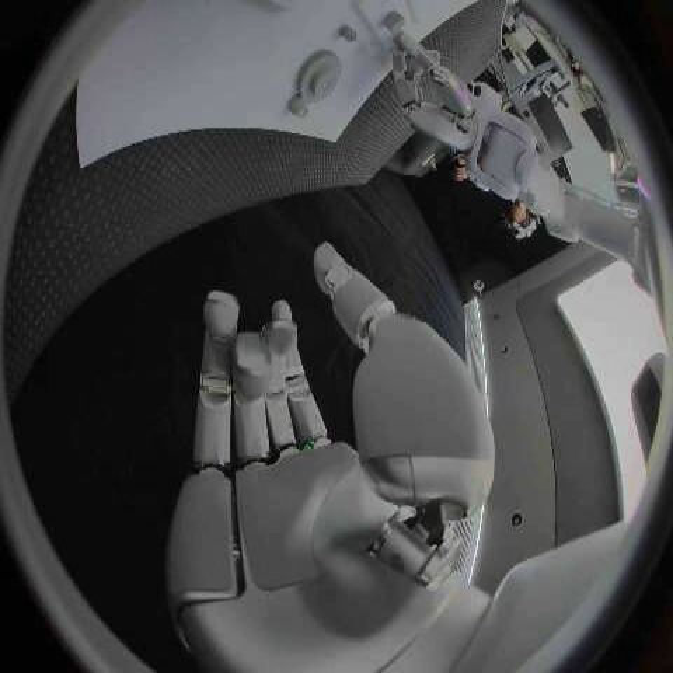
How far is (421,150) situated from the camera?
1.059 metres

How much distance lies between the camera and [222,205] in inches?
9.35

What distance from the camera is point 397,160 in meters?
1.162

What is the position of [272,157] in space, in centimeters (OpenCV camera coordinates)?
(-9.1, -22.2, 23.6)

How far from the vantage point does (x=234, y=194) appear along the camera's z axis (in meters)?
0.241

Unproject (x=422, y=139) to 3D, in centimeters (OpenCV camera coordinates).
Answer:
(66.7, -115.1, 99.7)

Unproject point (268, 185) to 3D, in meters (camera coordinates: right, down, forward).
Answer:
(-0.114, -0.219, 0.292)

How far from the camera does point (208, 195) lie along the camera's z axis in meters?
0.199

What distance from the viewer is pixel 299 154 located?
10.88 inches

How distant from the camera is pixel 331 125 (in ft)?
0.830

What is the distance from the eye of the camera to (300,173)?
332 mm

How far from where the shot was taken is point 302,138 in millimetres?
241
